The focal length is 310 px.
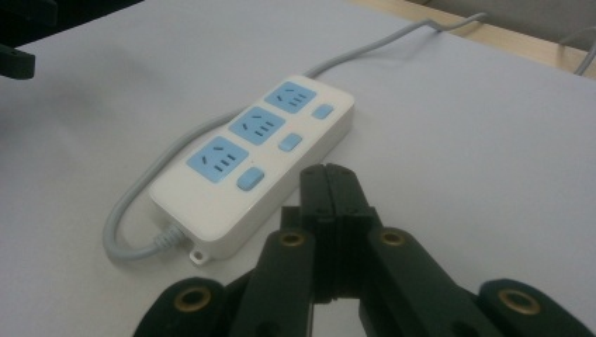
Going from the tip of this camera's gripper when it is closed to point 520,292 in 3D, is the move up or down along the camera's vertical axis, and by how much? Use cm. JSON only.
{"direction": "down", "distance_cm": 1.7}

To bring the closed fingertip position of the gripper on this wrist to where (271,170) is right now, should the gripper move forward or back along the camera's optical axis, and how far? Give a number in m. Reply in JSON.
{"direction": "forward", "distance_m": 0.097}

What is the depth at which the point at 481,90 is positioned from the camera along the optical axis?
0.979ft

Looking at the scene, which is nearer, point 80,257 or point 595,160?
point 80,257

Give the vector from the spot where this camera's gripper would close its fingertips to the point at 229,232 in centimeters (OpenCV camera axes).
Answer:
(-5.0, 3.2, 7.2)

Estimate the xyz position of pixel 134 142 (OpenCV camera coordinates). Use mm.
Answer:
(-149, -24, 277)

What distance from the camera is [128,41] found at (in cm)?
39.6

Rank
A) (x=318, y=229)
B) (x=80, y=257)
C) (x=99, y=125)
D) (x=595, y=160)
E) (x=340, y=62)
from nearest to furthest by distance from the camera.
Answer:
(x=318, y=229), (x=80, y=257), (x=595, y=160), (x=99, y=125), (x=340, y=62)

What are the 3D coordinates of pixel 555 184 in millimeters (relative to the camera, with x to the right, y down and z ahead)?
(193, 12, 227)

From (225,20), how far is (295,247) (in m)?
0.426

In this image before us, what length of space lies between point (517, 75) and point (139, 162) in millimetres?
376

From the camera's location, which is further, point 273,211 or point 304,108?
point 304,108

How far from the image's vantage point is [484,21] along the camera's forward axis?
0.422 metres

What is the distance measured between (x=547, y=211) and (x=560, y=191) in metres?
0.023

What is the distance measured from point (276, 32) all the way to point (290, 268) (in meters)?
0.381

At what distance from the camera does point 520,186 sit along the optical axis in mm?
227

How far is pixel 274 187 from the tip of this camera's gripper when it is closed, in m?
0.095

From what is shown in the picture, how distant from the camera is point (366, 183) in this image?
23.6 cm

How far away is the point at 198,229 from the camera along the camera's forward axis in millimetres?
184

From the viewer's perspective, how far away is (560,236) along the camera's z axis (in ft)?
0.660

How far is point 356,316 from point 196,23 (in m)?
0.412

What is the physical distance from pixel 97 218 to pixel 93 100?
0.159 metres

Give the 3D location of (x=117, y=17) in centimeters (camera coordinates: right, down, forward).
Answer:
(-26.2, -22.0, 44.1)

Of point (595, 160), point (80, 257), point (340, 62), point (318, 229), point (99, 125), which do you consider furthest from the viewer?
point (340, 62)

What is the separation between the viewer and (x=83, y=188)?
0.806ft

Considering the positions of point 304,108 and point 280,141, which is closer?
point 280,141

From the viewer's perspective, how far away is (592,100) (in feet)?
0.924
